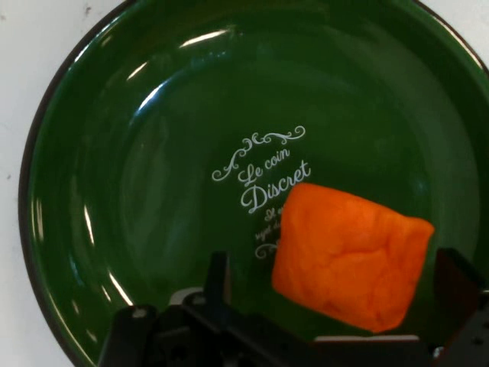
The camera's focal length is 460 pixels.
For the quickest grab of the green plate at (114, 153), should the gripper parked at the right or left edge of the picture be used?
left
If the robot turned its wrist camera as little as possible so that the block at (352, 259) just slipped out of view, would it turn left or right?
left
